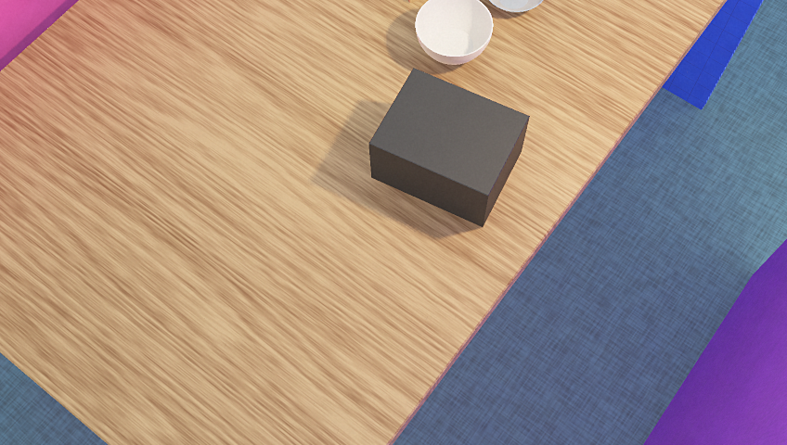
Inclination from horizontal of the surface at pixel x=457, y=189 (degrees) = 90°
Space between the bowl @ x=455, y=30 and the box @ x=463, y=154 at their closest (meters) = 0.05 m
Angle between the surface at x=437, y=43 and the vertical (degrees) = 88°
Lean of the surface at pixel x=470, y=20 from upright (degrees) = 34°
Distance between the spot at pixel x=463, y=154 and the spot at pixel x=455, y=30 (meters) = 0.24 m
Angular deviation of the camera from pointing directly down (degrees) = 24°
